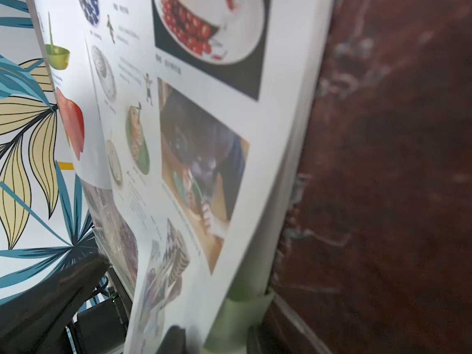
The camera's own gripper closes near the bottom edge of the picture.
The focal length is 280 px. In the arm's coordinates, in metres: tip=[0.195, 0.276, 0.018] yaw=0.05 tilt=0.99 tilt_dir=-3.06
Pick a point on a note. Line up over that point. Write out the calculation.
Note: at (234, 315)
Where the gripper would land: (218, 339)
Offset right in the image ~ 0.005 m
Offset up in the image ~ 0.016 m
Image right, in the arm's axes = (cos(yaw), sin(yaw)) = (cos(0.05), sin(0.05)) = (0.999, 0.050)
Image up, in the arm's axes = (-sin(yaw), cos(yaw)) = (-0.050, 0.999)
Move = offset right * image right + offset up * image up = 0.005 * (0.999, 0.050) + 0.016 * (-0.050, 0.999) = (0.004, 0.016) m
Goal = tip + move = (0.195, 0.276) + (0.004, 0.016) = (0.199, 0.292) m
Length of the move = sqrt(0.004**2 + 0.016**2) = 0.016 m
Lined up already (within 0.02 m)? 0.016 < 0.02, so yes
